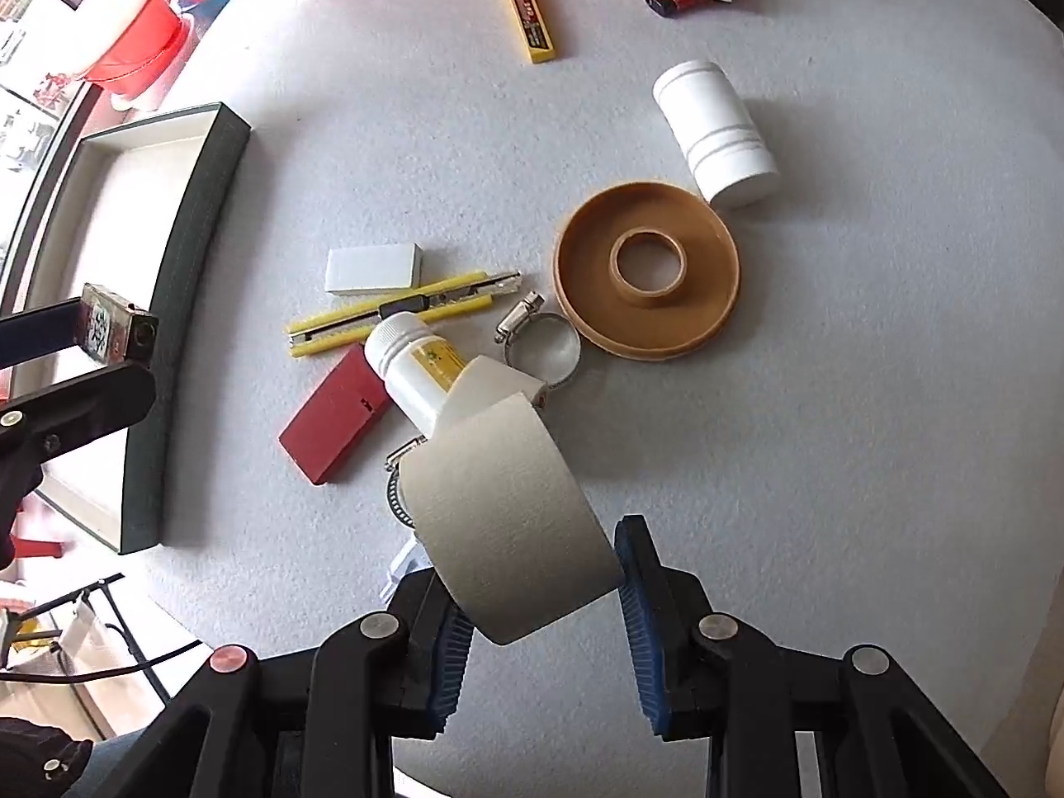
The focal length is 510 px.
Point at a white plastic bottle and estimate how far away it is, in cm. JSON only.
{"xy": [418, 365], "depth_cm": 20.2}
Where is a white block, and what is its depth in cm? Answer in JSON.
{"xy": [372, 268], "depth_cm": 23.7}
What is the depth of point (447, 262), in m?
0.240
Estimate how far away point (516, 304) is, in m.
0.226
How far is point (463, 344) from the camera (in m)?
0.235
